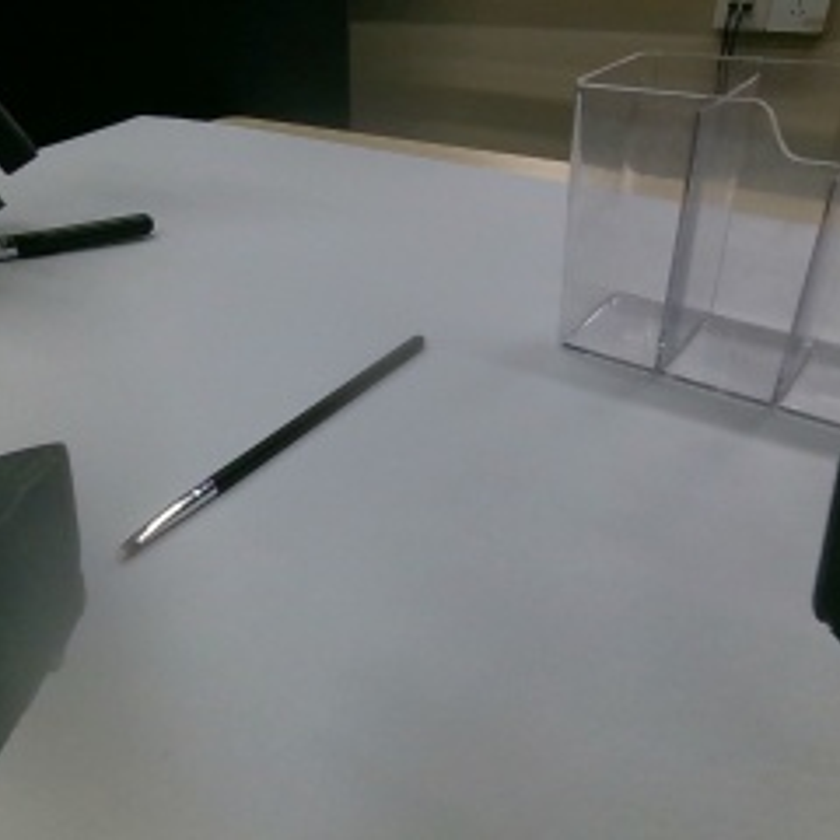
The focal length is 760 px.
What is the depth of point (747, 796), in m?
0.157
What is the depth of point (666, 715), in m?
0.173
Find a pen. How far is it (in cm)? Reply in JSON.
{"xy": [236, 470], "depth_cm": 25.3}
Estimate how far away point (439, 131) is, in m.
1.718
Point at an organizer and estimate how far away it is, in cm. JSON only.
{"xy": [796, 190], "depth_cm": 22.5}
